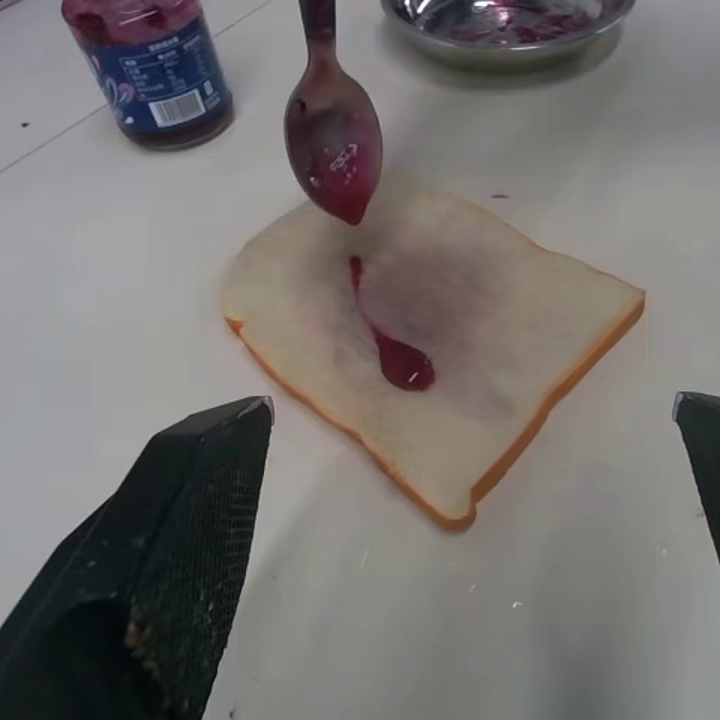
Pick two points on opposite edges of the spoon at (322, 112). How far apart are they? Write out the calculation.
Actual size ≈ 2.6 cm
Endpoints: (285, 112), (375, 112)
Size in pixels = 375 - 285 = 90 px
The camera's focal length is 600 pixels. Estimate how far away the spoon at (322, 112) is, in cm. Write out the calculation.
Distance = focal length · actual size / size in pixels = 600 · 2.6 / 90 = 17.3 cm
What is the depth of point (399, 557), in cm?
17.1
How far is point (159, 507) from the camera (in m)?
0.06
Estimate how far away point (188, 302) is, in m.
0.23
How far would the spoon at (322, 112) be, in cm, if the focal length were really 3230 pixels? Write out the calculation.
Distance = focal length · actual size / size in pixels = 3230 · 2.6 / 90 = 93.3 cm
